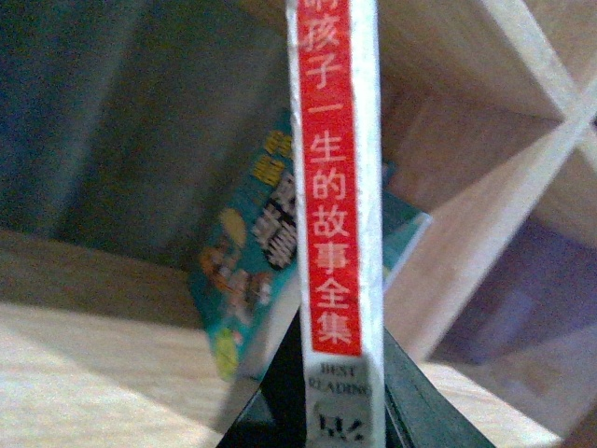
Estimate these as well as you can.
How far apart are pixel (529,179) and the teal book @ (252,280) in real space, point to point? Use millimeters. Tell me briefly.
Straight line: 243 mm.
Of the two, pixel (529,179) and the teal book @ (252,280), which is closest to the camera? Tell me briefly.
Pixel (529,179) is closer to the camera.
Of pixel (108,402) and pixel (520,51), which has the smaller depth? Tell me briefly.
Going with pixel (520,51).
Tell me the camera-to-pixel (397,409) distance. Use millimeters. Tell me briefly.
Close to 64 mm.
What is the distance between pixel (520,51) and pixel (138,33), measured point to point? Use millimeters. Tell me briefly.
Best guess: 406 mm.
